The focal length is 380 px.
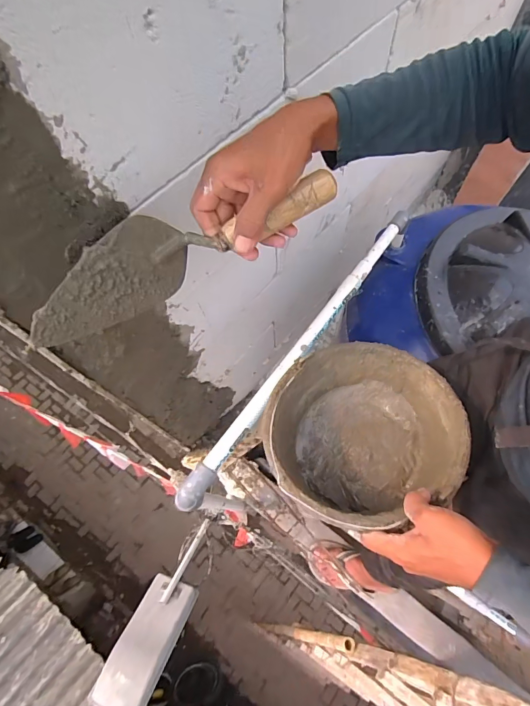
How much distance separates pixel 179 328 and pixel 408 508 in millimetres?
449

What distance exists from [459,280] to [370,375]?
27.7 centimetres

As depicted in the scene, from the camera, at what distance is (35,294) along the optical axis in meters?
0.404

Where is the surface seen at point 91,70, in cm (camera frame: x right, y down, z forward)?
(-13.2, -22.0, 30.6)

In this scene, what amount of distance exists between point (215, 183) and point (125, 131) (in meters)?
0.103

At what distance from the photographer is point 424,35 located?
25.84 inches

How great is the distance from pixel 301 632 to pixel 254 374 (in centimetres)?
174.5

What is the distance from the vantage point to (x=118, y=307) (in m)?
0.383

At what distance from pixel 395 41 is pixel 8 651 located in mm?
2487

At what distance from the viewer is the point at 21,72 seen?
0.278m

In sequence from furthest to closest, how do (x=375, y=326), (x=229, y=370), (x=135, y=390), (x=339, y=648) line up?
(x=339, y=648) → (x=229, y=370) → (x=375, y=326) → (x=135, y=390)

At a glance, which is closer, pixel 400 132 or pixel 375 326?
pixel 400 132

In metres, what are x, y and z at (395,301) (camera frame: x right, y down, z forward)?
(0.270, -0.107, 0.759)

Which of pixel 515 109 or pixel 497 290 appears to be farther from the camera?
pixel 497 290

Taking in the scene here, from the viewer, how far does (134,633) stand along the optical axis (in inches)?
42.61

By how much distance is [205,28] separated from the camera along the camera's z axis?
0.352 metres

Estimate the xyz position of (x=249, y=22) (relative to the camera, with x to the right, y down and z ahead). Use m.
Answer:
(-0.013, -0.335, 0.381)

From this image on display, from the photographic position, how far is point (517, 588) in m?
0.307

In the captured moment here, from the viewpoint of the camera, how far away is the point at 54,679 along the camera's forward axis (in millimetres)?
1747

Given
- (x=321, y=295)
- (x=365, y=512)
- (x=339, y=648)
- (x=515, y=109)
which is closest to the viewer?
(x=515, y=109)

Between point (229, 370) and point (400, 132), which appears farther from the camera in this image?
point (229, 370)

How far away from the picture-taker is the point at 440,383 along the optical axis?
1.653ft

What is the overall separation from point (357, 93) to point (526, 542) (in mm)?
569
